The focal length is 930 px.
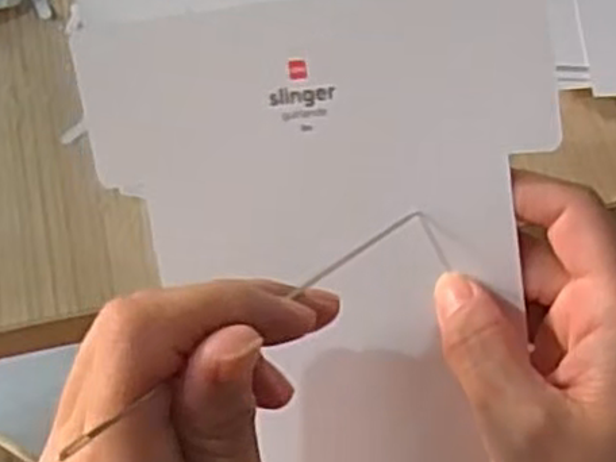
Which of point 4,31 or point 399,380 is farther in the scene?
point 4,31

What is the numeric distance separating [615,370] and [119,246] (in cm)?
21.4

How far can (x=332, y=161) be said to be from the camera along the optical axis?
1.012ft

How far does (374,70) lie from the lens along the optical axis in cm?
29.7

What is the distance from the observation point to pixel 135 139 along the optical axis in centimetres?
33.2

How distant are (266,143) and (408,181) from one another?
5.0cm

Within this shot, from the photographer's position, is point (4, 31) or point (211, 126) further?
point (4, 31)

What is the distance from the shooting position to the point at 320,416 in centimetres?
33.2

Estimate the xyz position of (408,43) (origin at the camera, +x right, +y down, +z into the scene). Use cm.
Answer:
(3.2, -5.9, 29.2)

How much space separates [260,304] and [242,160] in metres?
0.10

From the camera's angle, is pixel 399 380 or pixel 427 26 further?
pixel 399 380

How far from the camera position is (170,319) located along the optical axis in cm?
21.6

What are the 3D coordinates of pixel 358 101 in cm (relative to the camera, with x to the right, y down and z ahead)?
(1.7, -4.2, 30.1)

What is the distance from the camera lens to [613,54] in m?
0.42

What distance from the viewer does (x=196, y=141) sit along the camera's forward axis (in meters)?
0.32

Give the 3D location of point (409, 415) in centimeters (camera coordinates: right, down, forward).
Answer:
(3.6, 6.5, 32.0)

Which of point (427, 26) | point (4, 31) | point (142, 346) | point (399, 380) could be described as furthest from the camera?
point (4, 31)

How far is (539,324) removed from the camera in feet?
1.00

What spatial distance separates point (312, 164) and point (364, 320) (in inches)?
2.27

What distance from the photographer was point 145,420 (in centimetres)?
21.3

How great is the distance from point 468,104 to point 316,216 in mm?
63

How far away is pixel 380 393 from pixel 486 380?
63 millimetres

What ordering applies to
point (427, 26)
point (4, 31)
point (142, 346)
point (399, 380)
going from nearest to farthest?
1. point (142, 346)
2. point (427, 26)
3. point (399, 380)
4. point (4, 31)
